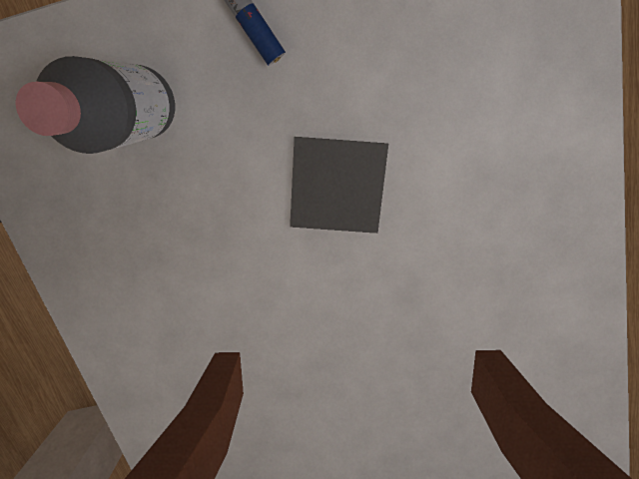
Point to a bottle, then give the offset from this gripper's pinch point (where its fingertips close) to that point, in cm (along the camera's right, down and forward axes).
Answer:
(96, 104), offset (-15.2, -12.9, 12.7)

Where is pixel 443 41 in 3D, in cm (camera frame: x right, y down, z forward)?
(10.3, -16.4, 35.0)

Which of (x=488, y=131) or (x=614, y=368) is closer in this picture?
(x=488, y=131)

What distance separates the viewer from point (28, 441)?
170.7 cm

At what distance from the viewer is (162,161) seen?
387mm

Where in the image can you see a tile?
(337, 184)

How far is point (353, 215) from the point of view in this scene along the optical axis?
39.7cm

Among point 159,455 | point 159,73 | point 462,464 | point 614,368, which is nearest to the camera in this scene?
point 159,455

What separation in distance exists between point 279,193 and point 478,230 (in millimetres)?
193

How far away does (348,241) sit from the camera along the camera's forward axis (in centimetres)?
41.0

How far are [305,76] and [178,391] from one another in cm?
36.0

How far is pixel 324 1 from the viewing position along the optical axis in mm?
342

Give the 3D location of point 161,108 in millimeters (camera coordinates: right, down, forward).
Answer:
(-127, -105, 340)

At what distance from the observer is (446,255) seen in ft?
1.36

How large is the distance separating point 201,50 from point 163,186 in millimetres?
125

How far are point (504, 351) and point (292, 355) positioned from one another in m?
0.23

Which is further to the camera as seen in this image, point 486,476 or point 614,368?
point 486,476

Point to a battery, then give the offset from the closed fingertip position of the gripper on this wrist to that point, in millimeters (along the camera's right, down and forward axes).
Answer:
(257, 30), offset (-61, -208, 195)

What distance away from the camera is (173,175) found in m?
0.39

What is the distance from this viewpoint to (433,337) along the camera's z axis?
444 millimetres
